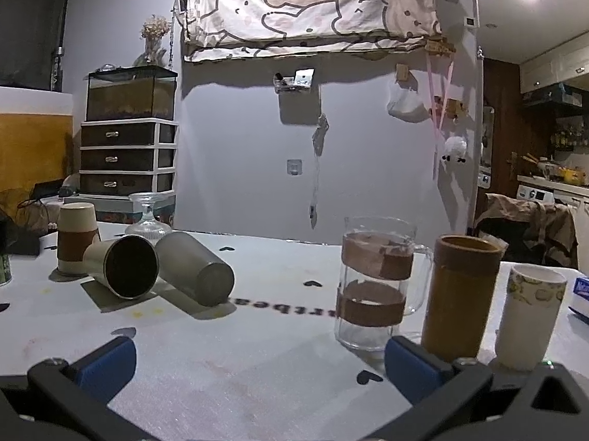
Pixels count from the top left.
Shifting my gaze from the brown mug @ 466,264 to the metal cup @ 190,267 in this shot, do my eyes move right or left? -> left
When the metal cup @ 190,267 and the paper cup @ 535,287 are slid together sideways, which edge of the metal cup @ 190,267 makes contact, left or right? -> right
Suppose the image is cut in two down the middle and only the left piece is saved. Is the brown mug @ 466,264 in the saved piece? -> no
Of the two upright gridlines in a rule-of-thirds overlay, which one, left or right, is more distant from the paper cup @ 535,287? -> left
